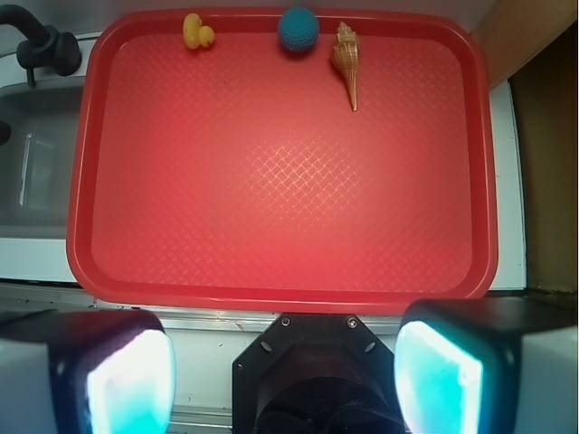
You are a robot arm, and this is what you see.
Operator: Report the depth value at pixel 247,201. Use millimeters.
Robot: About 304 mm from the camera.
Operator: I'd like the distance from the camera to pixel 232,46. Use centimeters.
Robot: Pixel 232,46 sits about 32.1 cm away.
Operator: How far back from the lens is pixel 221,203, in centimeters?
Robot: Approximately 30.4 cm.
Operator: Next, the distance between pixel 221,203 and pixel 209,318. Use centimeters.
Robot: Looks like 11.9 cm.
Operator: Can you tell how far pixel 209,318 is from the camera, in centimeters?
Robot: Close to 30.5 cm.
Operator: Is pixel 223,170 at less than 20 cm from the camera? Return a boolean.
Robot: False
